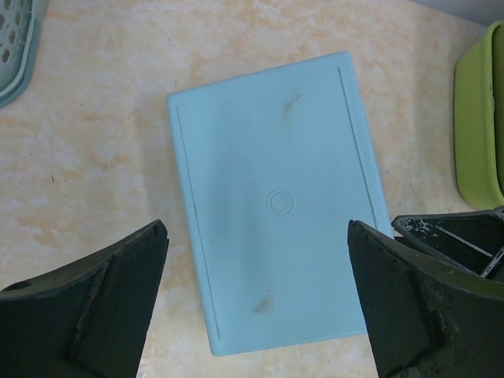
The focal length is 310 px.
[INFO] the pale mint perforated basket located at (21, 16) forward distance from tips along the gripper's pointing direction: 11 in.
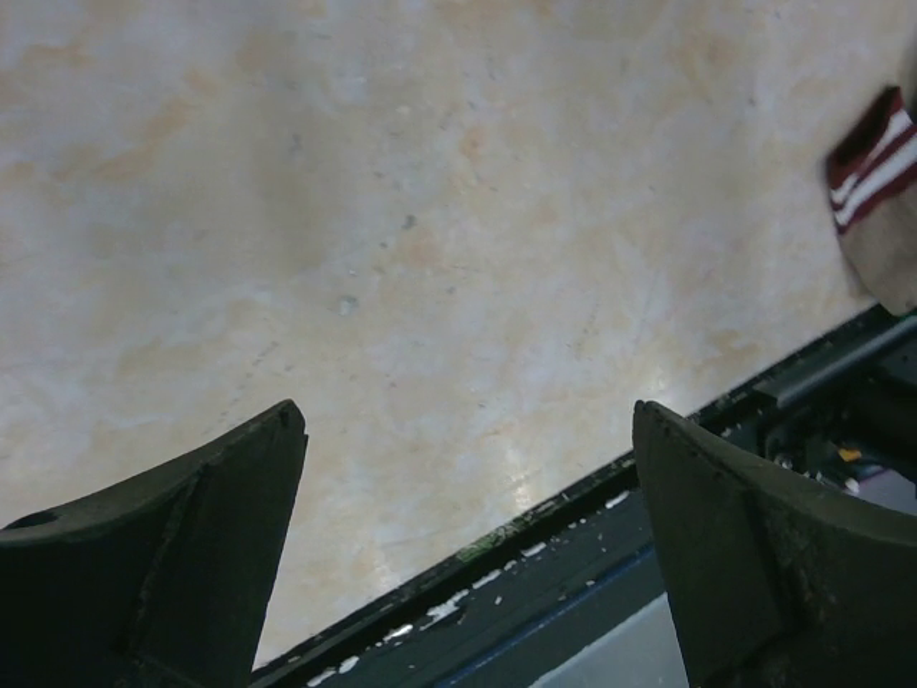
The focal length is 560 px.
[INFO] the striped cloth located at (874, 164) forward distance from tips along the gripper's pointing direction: 9 in.
